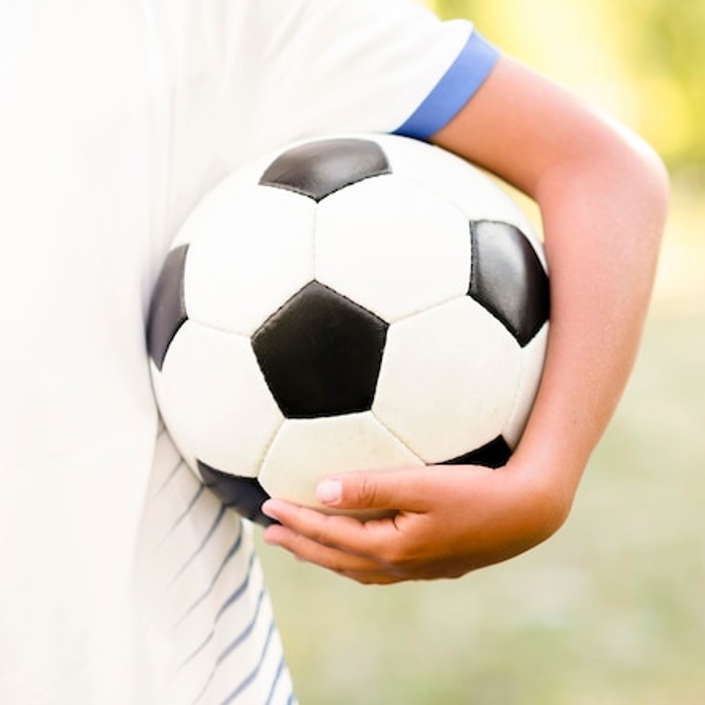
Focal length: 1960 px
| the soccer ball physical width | 21 cm |
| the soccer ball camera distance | 99 cm |
